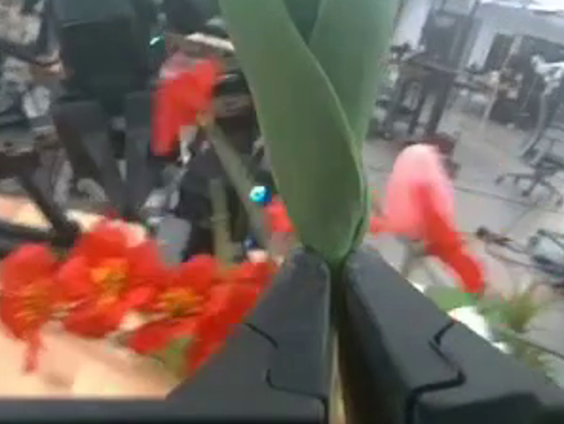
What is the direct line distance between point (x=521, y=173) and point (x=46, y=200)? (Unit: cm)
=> 462.9
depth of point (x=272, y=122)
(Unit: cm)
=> 10.4
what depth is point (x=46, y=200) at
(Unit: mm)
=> 683
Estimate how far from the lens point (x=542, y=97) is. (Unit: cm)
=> 463.0
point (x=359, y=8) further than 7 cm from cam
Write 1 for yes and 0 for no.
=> 1
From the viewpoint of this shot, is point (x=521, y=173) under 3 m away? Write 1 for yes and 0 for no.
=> 0
